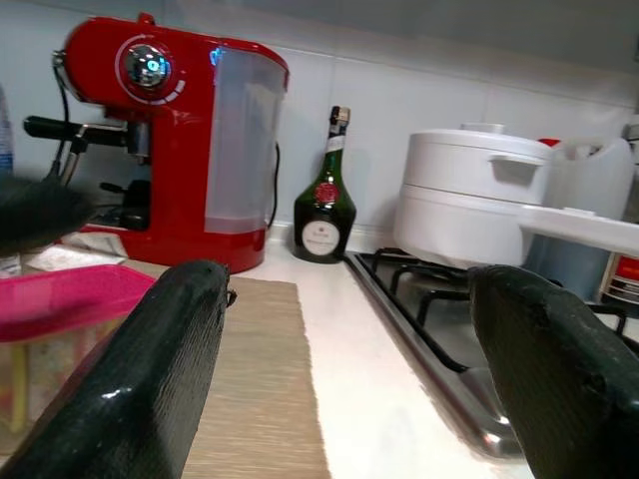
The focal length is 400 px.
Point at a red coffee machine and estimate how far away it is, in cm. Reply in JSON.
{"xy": [196, 99], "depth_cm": 45.8}
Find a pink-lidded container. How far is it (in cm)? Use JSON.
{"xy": [56, 313], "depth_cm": 19.8}
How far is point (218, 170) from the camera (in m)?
0.48
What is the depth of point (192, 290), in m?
0.08
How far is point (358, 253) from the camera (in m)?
0.67
